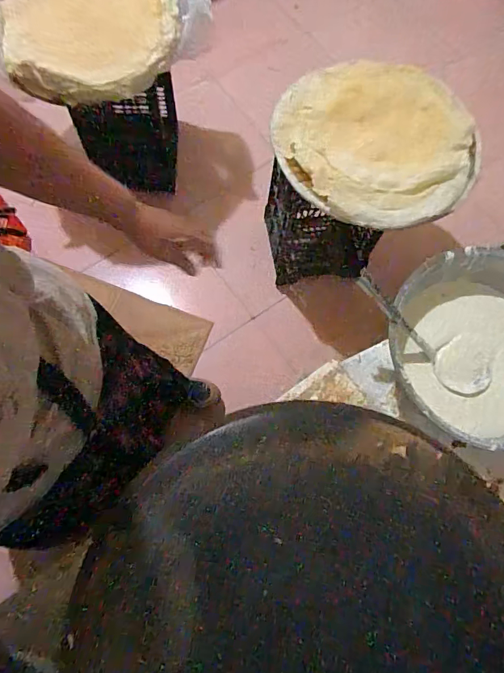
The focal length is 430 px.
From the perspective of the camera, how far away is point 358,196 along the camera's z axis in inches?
43.77

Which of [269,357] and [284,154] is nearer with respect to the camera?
[284,154]

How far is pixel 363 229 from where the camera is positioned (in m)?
1.459

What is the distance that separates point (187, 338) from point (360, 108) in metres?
0.848

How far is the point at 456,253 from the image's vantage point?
2.826ft

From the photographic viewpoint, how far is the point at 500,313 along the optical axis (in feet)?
2.891

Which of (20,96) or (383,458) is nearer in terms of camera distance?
(383,458)

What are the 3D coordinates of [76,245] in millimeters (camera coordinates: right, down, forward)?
(-615, -315, 1492)

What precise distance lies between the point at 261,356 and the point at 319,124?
71.2 centimetres

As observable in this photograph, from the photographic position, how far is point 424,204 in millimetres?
1111

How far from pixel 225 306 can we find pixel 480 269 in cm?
87.4

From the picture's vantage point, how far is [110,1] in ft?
3.970

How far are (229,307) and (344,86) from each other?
2.473 ft

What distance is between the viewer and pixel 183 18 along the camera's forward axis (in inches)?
48.58

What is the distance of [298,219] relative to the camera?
1.502 meters

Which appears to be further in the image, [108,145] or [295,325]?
[295,325]

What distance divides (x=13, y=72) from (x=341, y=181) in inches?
33.57

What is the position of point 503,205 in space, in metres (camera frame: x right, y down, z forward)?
(0.956, -0.494, 1.702)

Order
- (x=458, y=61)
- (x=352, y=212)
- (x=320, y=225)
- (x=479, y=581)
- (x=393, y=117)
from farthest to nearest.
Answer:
(x=458, y=61), (x=320, y=225), (x=393, y=117), (x=352, y=212), (x=479, y=581)

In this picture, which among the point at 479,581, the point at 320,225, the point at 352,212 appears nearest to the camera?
the point at 479,581

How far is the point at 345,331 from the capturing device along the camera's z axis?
1.452 m

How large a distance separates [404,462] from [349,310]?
994 mm

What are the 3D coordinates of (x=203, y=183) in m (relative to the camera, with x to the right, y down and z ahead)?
(-0.186, -0.571, 1.641)
